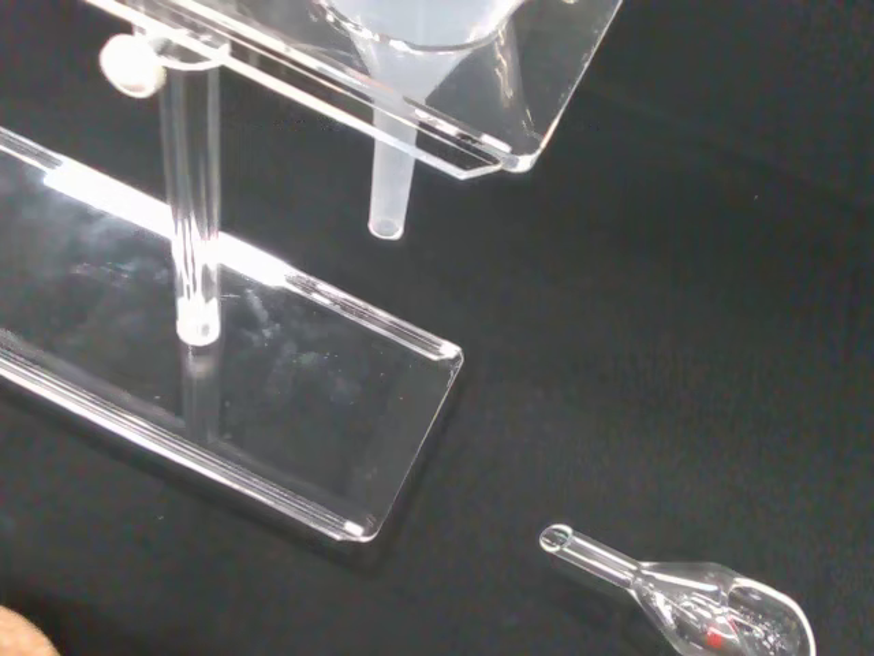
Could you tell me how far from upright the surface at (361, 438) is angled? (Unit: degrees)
90°
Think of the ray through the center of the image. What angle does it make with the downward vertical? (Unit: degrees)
36°
